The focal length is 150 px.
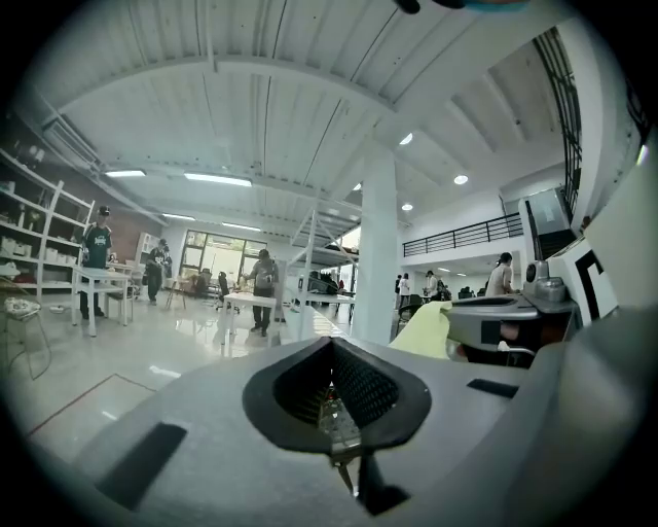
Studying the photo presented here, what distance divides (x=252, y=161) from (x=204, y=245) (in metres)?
3.66

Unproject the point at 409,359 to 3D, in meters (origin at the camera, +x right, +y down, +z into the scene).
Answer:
(0.043, 0.051, 0.066)

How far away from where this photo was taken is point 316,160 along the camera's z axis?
2.13 meters

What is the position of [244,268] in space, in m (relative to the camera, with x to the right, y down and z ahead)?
(-2.560, 0.250, 4.475)

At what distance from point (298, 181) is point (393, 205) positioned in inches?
78.90

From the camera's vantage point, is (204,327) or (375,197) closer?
(375,197)

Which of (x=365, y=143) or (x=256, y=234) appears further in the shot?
(x=256, y=234)

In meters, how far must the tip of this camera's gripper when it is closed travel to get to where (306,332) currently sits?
1.59

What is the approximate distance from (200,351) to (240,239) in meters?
3.70

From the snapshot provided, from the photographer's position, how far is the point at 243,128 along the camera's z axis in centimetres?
150.0

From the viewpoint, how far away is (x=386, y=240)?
1245 millimetres

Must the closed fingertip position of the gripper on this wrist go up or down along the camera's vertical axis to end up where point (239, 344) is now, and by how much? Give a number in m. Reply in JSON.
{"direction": "down", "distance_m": 1.291}

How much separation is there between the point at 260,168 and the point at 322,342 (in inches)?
116.31

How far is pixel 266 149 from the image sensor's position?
6.288 ft

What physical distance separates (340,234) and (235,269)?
3828 mm

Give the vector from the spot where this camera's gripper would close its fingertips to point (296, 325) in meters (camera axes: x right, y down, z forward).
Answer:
(-0.361, 0.719, 1.610)

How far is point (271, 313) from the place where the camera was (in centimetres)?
232.8

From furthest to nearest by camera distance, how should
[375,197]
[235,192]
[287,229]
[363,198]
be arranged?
1. [287,229]
2. [235,192]
3. [363,198]
4. [375,197]

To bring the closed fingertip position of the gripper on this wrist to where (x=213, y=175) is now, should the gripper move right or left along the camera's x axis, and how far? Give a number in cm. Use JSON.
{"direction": "left", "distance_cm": 174.4}

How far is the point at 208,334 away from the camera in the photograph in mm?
2132

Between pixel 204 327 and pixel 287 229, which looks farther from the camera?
pixel 287 229

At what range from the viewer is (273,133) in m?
1.64

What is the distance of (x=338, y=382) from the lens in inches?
3.43

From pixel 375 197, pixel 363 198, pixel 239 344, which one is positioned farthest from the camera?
pixel 239 344

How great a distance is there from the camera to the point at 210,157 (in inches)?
75.56

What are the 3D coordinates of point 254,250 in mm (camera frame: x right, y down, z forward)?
(-2299, -302, 4665)

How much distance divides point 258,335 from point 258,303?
0.90m
